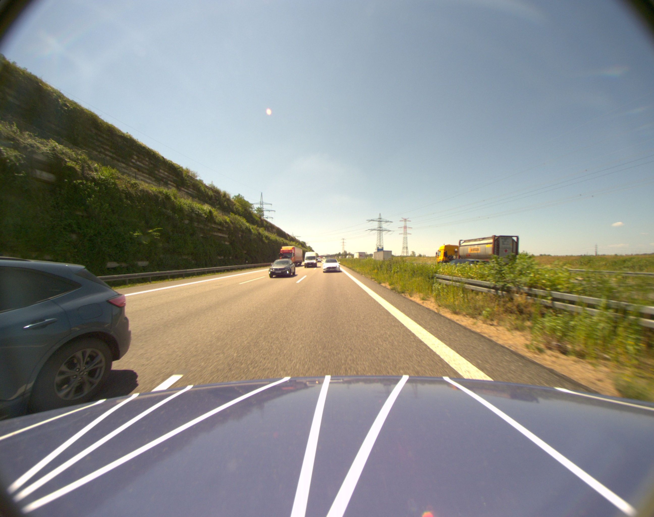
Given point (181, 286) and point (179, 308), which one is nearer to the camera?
point (179, 308)

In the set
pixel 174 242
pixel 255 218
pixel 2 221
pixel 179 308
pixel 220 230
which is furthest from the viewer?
pixel 255 218

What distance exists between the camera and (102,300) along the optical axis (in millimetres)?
2898

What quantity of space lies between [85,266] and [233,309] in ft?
49.5

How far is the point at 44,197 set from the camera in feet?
45.0

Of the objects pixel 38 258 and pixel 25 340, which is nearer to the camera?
pixel 25 340

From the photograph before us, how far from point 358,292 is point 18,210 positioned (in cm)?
1857

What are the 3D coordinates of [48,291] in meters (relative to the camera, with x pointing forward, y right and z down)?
(2.38, -2.91, 0.32)

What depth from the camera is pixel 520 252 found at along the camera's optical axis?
20906mm

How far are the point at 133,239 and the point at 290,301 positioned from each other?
58.2 ft

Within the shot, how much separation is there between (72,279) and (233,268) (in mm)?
35558

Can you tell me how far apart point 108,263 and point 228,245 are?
2049 centimetres

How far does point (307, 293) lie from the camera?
10718 millimetres

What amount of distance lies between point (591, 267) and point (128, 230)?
140ft

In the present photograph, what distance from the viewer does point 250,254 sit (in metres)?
47.7

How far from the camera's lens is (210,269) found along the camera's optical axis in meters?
25.6

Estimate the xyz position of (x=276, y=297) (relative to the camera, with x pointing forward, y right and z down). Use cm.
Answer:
(983, -224, 157)

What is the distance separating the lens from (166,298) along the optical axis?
10495 millimetres

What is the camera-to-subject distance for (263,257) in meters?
56.8

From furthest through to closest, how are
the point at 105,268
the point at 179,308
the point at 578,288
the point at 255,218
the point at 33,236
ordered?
the point at 255,218 > the point at 105,268 > the point at 33,236 > the point at 179,308 > the point at 578,288

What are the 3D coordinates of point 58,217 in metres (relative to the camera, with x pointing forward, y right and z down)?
(14.07, -16.55, -2.64)

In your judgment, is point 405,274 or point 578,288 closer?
point 578,288

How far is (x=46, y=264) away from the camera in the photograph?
13.2 metres
